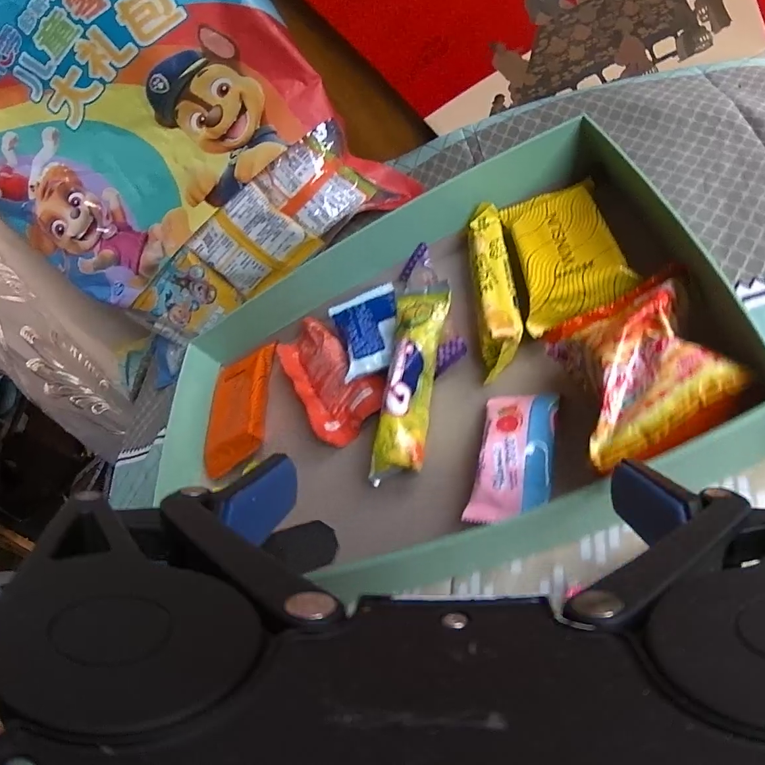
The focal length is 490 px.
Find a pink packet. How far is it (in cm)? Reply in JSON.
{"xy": [516, 460], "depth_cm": 23.2}
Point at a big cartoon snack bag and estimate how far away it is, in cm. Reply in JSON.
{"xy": [117, 77], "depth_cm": 32.3}
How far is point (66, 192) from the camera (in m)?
0.366
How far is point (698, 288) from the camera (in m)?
0.219
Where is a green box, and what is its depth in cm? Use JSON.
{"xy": [559, 157], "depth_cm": 32.3}
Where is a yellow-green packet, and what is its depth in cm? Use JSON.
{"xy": [494, 282], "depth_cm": 29.9}
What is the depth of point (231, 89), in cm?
37.7
